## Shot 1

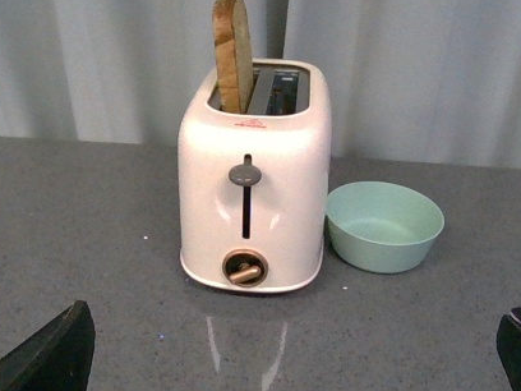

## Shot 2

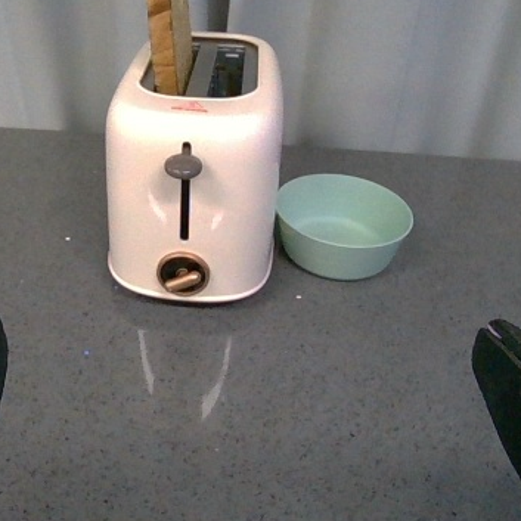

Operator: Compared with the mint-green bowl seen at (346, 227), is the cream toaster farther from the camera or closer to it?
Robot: closer
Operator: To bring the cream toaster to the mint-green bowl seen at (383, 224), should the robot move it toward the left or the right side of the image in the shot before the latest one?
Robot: right
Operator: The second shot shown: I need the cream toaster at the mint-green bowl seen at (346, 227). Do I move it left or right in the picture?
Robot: right
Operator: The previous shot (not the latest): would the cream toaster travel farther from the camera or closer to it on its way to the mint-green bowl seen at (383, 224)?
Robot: farther
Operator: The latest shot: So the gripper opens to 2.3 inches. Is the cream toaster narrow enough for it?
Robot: no
